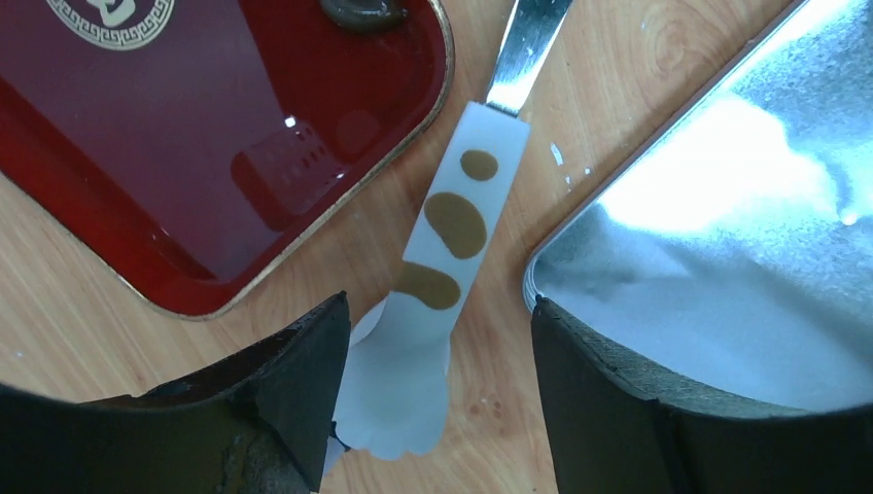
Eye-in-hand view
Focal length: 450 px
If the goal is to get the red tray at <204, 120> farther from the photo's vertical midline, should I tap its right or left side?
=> Right.
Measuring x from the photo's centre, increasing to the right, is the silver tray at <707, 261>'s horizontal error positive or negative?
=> Positive.
